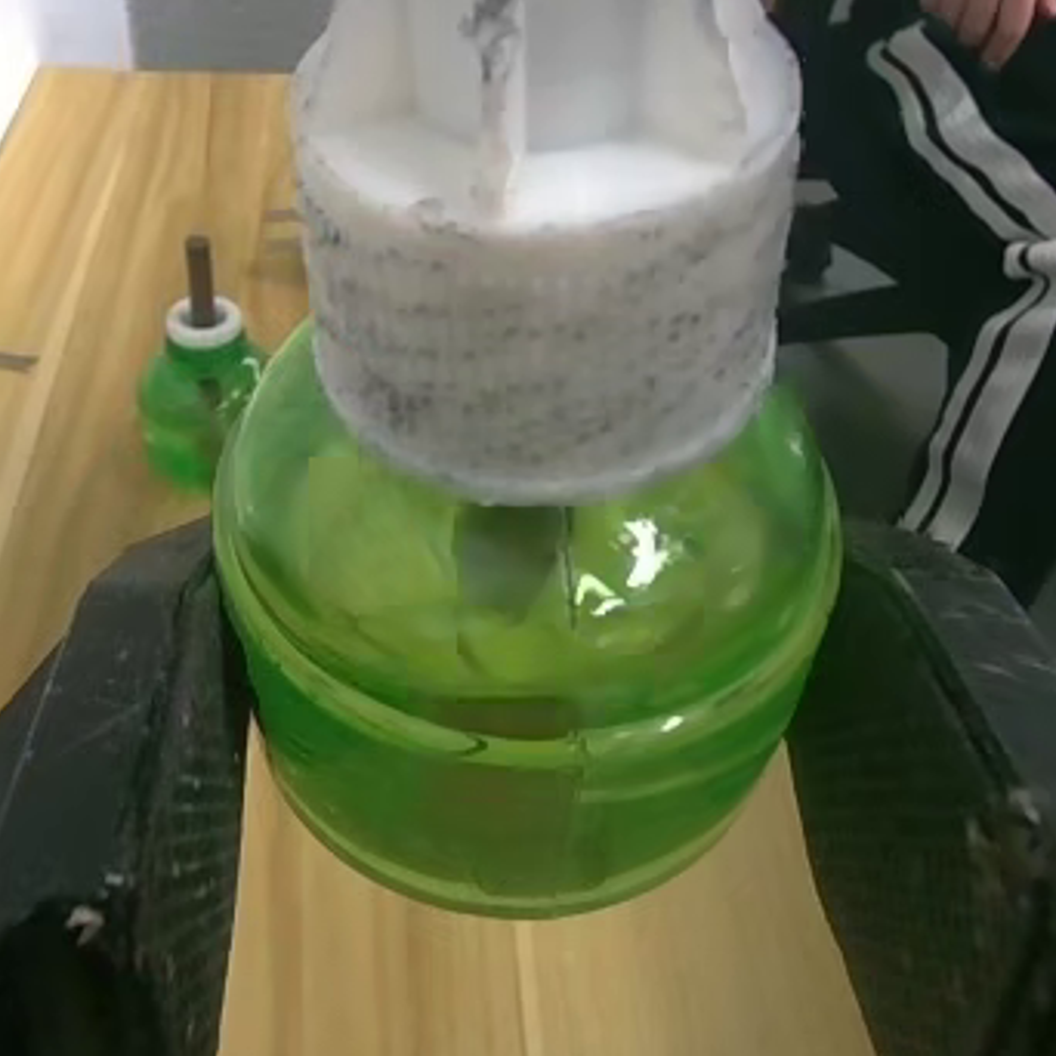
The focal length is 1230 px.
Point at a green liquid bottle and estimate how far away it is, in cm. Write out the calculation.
Pixel: (520, 705)
Edge pixels: (225, 599), (804, 674)
Size in pixels = √((804 - 225)² + (674 - 599)²) = 584 px
Physical size ≈ 3.6 cm
Depth = focal length · physical size / size in pixels = 1230 · 3.6 / 584 = 7.6 cm
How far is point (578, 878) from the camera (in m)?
0.08
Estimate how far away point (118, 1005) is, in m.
0.06
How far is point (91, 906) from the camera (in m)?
0.06
